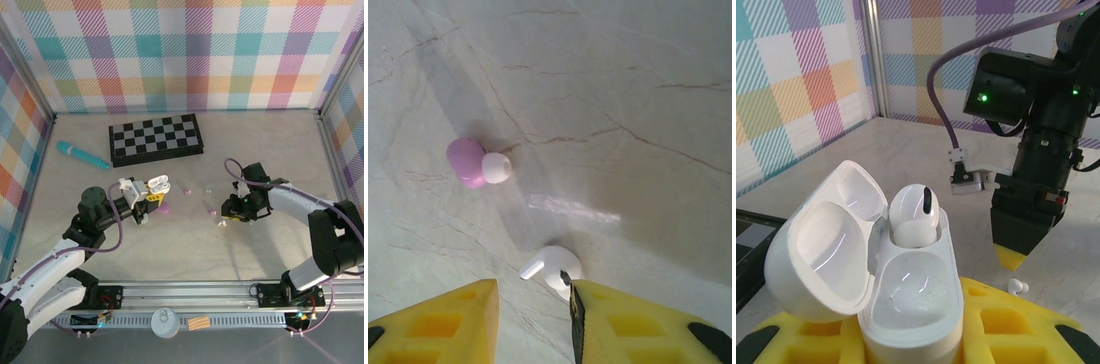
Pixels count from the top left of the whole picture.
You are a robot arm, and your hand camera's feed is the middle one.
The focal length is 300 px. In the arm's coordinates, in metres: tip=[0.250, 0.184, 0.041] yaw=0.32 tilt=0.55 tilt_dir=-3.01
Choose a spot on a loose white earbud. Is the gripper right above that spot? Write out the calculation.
Loose white earbud: pixel (551, 268)
Going straight down, the gripper lands at: (575, 245)
Offset right in the picture ~ -0.006 m
Offset up in the picture ~ -0.009 m
Picture right, in the arm's axes = (cos(yaw), sin(yaw)) = (cos(0.32), sin(0.32)) = (0.949, 0.315)
Picture up, in the arm's axes = (-sin(yaw), cos(yaw)) = (-0.315, 0.949)
Move = offset right * picture right + offset up * picture up = -0.006 * (0.949, 0.315) + (-0.009) * (-0.315, 0.949) = (-0.003, -0.010) m
Target = tip + move = (0.250, 0.184) + (-0.003, -0.010) = (0.247, 0.174) m
Distance to move = sqrt((-0.003)**2 + (-0.010)**2) = 0.010 m
Lined up (within 0.02 m)? 0.010 < 0.02, so yes
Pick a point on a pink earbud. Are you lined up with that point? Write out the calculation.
Pink earbud: pixel (472, 161)
Going straight down, the gripper lands at: (575, 245)
Offset right in the picture ~ -0.039 m
Offset up in the picture ~ 0.033 m
Picture right, in the arm's axes = (cos(yaw), sin(yaw)) = (cos(0.32), sin(0.32)) = (0.949, 0.315)
Picture up, in the arm's axes = (-sin(yaw), cos(yaw)) = (-0.315, 0.949)
Move = offset right * picture right + offset up * picture up = -0.039 * (0.949, 0.315) + 0.033 * (-0.315, 0.949) = (-0.047, 0.019) m
Target = tip + move = (0.250, 0.184) + (-0.047, 0.019) = (0.203, 0.203) m
Distance to move = sqrt((-0.047)**2 + 0.019**2) = 0.051 m
Lined up (within 0.02 m)? 0.051 >= 0.02, so no
